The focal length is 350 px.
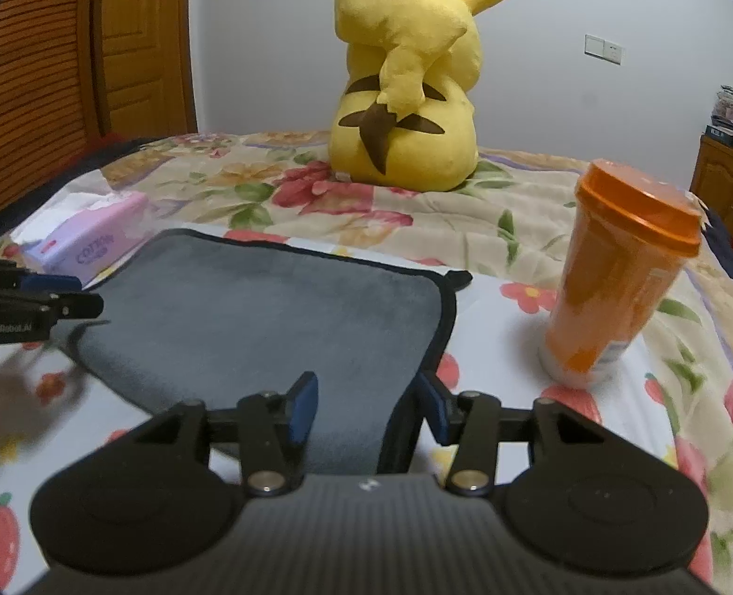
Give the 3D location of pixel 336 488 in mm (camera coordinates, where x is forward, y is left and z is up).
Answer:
(54, 5, -33)

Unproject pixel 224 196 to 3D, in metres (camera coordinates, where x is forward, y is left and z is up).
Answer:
(0.504, 0.227, 0.160)

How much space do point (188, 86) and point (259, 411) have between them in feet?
6.621

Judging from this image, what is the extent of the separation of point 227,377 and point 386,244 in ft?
0.804

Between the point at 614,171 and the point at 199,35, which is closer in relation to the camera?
the point at 614,171

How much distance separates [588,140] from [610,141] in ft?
0.380

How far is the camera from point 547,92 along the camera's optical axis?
111.3 cm

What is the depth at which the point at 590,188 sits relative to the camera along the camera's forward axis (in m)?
0.148

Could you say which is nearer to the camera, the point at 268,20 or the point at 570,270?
the point at 570,270

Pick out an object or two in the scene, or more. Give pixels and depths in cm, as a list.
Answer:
- orange lidded cup [617, 276]: 14.5 cm

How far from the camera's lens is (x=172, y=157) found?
26.10 inches

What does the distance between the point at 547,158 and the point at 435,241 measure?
489mm

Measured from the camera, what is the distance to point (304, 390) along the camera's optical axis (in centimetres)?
11.2

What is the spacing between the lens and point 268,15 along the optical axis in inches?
46.90

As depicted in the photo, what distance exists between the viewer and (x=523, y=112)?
120.0 centimetres

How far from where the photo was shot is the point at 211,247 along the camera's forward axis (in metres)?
0.315

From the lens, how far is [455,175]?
0.501 meters

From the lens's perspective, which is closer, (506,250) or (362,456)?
(362,456)
